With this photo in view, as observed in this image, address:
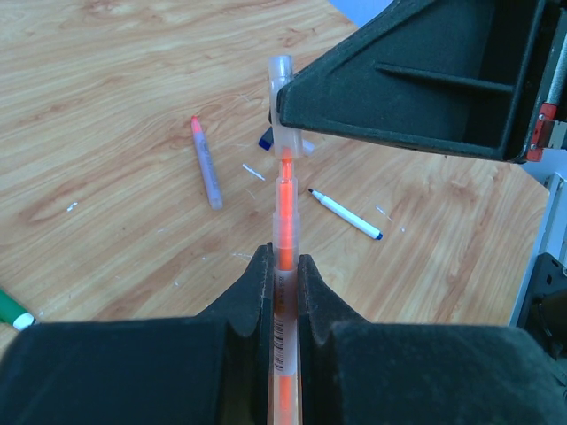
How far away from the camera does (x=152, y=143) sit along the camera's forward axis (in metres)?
0.313

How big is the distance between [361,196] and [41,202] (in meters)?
0.290

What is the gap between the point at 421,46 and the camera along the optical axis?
117mm

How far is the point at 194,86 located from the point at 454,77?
0.311 meters

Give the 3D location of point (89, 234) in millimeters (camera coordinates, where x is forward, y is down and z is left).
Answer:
(253, 14, 147)

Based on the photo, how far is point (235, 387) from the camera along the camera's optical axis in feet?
0.158

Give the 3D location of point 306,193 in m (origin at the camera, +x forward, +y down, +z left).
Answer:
(0.350, -0.022, -0.017)

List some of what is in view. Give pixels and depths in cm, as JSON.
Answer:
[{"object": "cap", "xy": [283, 140], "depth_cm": 11.6}, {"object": "orange pen", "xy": [286, 221], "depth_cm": 12.4}]

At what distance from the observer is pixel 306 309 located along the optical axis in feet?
0.280

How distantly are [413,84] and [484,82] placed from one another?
23 millimetres

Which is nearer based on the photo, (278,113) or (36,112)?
(278,113)

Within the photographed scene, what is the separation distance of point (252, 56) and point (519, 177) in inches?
16.99

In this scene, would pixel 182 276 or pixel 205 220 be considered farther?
pixel 205 220

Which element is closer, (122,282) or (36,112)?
(122,282)

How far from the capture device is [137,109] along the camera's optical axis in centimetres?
32.6

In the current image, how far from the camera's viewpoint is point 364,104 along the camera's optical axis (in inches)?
4.54

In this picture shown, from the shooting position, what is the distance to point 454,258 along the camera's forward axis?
0.380 metres

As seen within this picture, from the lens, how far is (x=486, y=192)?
469 millimetres
